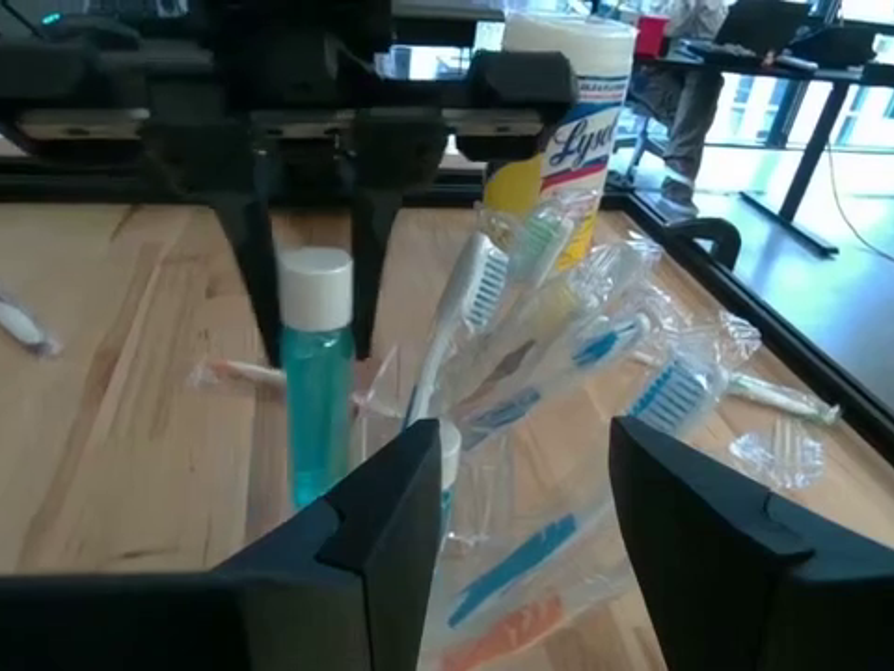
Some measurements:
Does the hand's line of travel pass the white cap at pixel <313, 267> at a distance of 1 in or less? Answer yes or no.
no

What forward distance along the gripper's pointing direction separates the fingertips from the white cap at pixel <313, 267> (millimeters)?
81 mm

